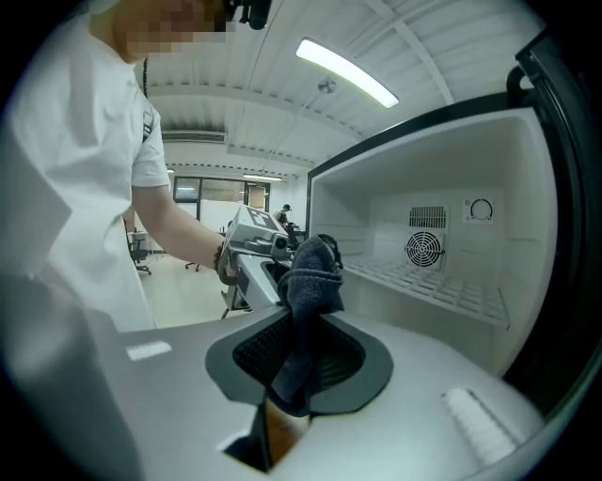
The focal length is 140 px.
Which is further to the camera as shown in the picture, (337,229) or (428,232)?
(337,229)

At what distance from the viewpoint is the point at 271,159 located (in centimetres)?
345.9

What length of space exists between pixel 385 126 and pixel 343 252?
115.77 inches

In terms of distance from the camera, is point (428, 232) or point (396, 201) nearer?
point (428, 232)

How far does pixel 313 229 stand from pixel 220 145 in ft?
10.122

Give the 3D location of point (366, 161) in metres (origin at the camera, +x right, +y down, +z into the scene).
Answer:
(0.099, -0.122, 0.198)

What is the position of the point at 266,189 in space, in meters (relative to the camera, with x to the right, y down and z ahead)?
(-1.283, -1.696, 4.703)

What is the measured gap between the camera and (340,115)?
1916mm

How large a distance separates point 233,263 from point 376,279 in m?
0.219

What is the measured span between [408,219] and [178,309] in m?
2.530

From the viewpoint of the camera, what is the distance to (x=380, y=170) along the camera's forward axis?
0.727 feet

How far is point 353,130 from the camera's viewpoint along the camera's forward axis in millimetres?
2281

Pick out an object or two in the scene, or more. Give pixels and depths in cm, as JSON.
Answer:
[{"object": "round fan grille", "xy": [423, 249], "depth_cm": 27.2}]

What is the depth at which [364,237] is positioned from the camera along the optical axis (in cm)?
43.0

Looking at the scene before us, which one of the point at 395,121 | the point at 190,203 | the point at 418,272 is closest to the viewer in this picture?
the point at 418,272

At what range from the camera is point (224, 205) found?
165.65 inches

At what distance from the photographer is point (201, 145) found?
2.169m

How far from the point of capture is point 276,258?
0.191 meters
